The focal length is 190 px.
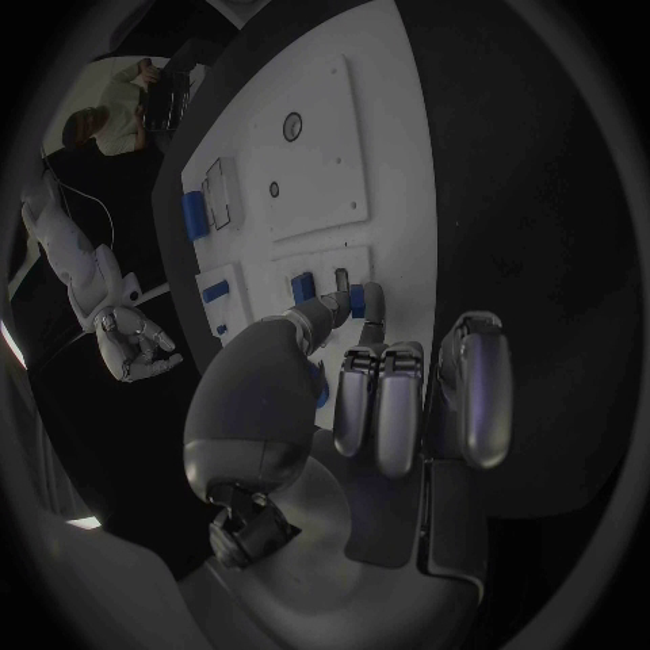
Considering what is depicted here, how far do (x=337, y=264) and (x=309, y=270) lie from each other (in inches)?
1.21

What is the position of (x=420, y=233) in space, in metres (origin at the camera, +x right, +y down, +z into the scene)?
(0.070, -0.055, 0.120)

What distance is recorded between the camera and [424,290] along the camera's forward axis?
0.435ft

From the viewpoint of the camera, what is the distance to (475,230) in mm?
100

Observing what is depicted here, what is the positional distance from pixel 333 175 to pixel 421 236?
7.8 centimetres

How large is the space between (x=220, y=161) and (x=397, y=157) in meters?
0.195

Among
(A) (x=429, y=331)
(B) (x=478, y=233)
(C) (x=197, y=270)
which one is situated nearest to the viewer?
(B) (x=478, y=233)

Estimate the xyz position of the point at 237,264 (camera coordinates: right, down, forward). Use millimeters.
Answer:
(-122, -68, 228)

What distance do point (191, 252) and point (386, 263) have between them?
1.258ft

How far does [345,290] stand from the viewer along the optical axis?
0.157 meters

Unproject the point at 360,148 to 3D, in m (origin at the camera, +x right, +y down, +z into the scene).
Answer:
(0.026, -0.107, 0.111)

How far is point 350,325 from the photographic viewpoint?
0.178 m

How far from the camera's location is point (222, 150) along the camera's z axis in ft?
0.585

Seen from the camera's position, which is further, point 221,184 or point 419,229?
point 221,184

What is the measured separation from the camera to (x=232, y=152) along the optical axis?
172mm

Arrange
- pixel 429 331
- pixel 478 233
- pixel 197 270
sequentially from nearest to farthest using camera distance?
1. pixel 478 233
2. pixel 429 331
3. pixel 197 270

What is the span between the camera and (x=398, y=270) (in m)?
0.138

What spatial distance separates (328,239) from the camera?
0.519ft

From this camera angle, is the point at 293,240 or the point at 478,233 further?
the point at 293,240

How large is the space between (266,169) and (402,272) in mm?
153

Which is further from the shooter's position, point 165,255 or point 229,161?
point 165,255

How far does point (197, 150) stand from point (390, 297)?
34.3 cm

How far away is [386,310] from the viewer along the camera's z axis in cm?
15.5
